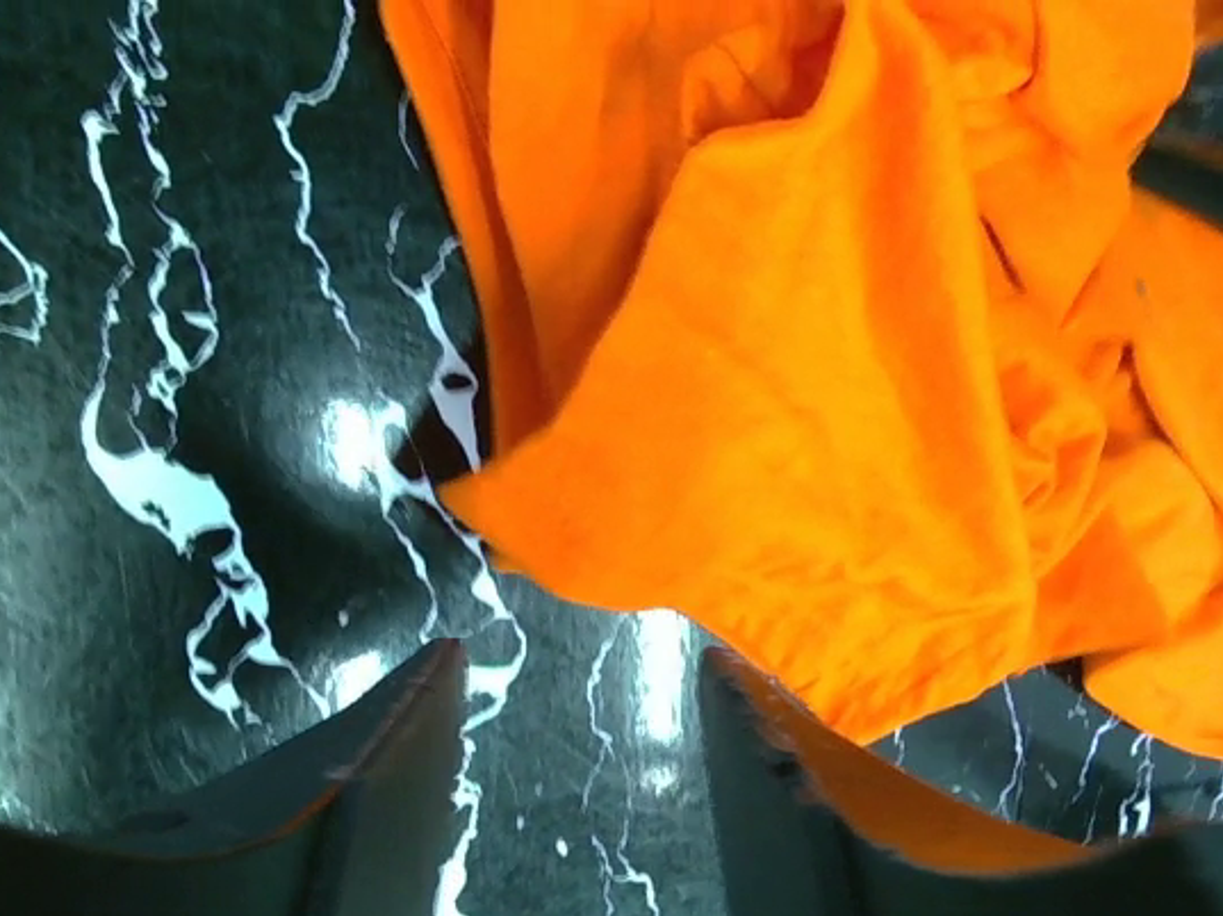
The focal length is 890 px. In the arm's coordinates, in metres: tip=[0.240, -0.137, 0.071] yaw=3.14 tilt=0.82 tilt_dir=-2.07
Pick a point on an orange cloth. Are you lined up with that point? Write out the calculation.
Orange cloth: pixel (866, 381)
Spot straight below the gripper: (459, 597)
Gap right in the picture ≈ 0.091 m
Gap up in the picture ≈ 0.051 m
Picture right, in the arm's axes = (cos(yaw), sin(yaw)) = (cos(3.14), sin(3.14)) = (-1.000, 0.002)
Picture up, in the arm's axes = (-sin(yaw), cos(yaw)) = (-0.002, -1.000)
Move = gap right × picture right + gap up × picture up = 0.091 × (-1.000, 0.002) + 0.051 × (-0.002, -1.000) = (-0.091, -0.051) m
Goal = tip + move = (0.240, -0.137) + (-0.091, -0.051) = (0.149, -0.188) m
Length of the move = √((-0.091)² + (-0.051)²) = 0.104 m
Lined up (within 0.02 m)? 0.104 ≥ 0.02, so no
